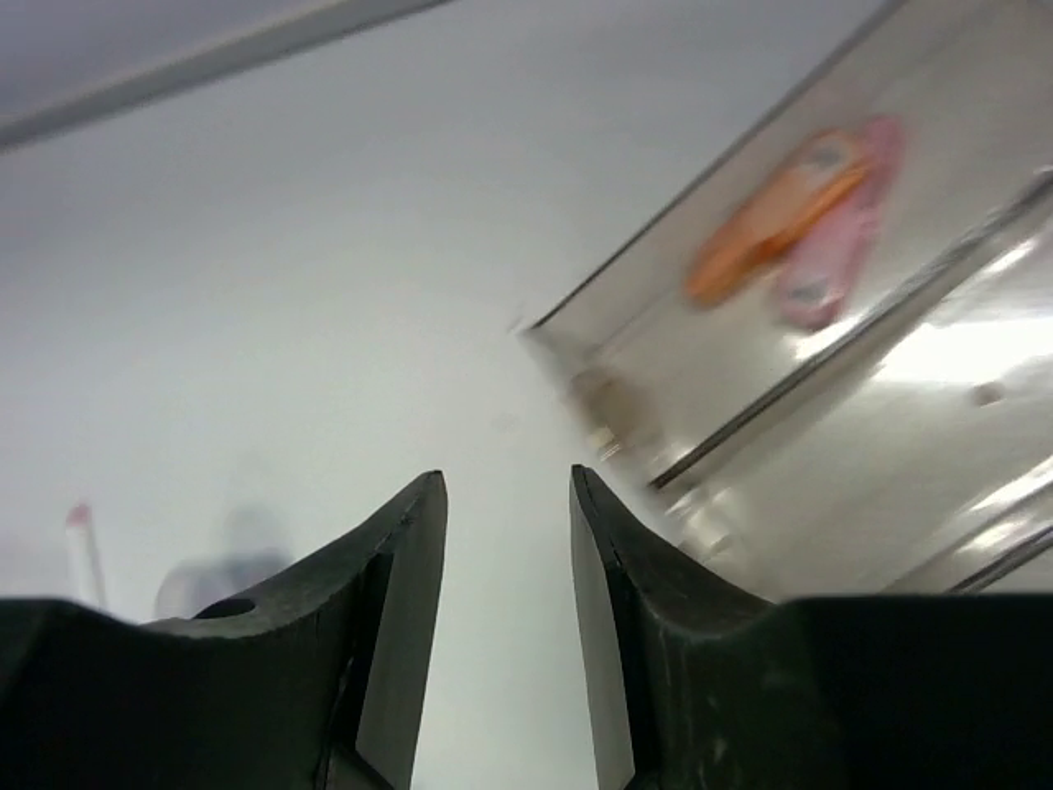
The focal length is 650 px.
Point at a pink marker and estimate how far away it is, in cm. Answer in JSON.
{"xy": [820, 270], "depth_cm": 25.9}
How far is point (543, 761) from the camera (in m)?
0.306
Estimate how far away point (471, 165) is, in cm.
35.9
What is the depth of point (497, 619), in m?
0.324
